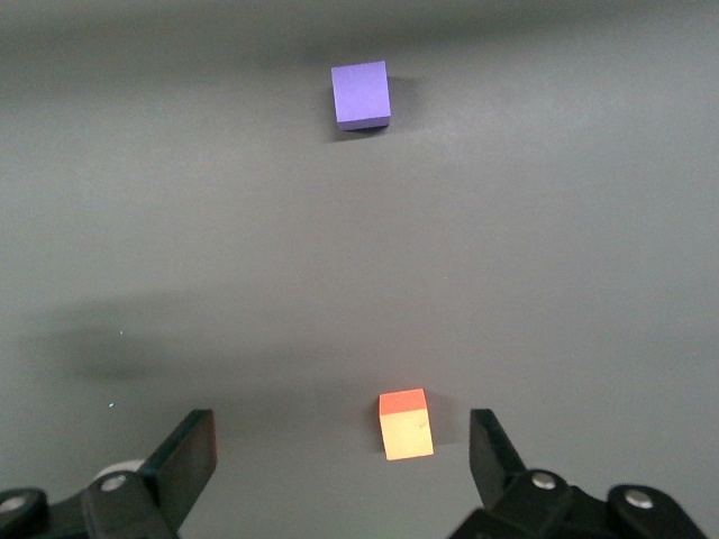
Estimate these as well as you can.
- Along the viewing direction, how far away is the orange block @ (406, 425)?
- 54.9 cm.
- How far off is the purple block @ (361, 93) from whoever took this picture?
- 48.8 cm.
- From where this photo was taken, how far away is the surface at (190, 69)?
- 54.7 cm.
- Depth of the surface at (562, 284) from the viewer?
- 56.9 cm.
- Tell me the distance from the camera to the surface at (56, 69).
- 55.4 cm.
